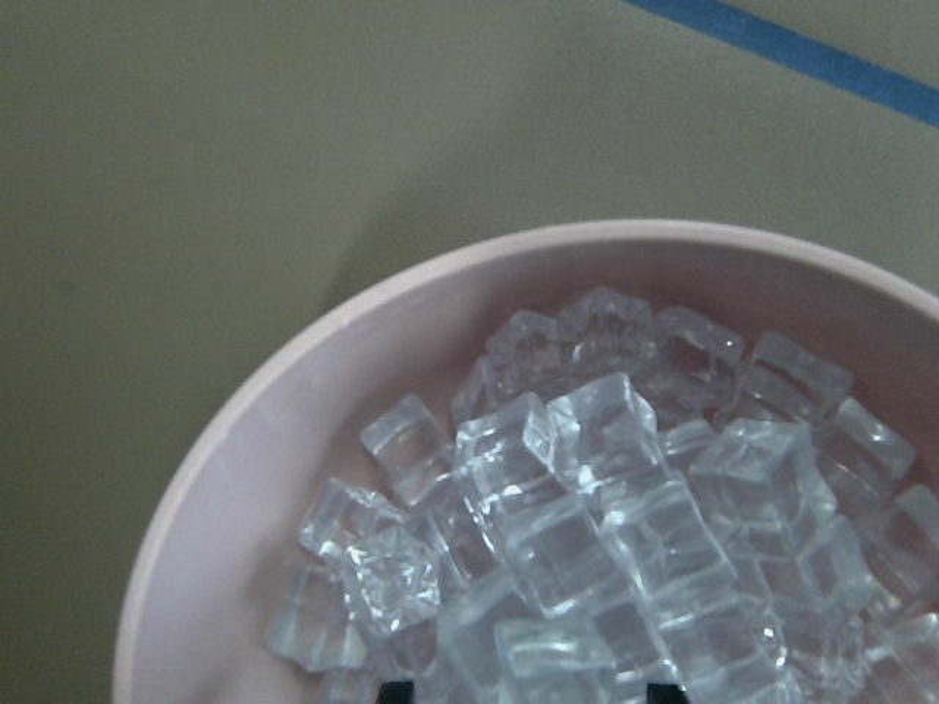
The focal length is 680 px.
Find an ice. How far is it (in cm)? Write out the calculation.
Position in the image: (408, 446)
Edges: (383, 467), (441, 428)
Size in pixels = √((441 − 383)² + (467 − 428)²) = 70 px
Actual size ≈ 1.9 cm
Depth = focal length × actual size / size in pixels = 680 × 1.9 / 70 = 18.5 cm
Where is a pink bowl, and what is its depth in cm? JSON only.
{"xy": [203, 590], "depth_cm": 15.2}
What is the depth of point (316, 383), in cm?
14.3
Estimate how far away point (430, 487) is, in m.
0.178
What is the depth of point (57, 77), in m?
0.220
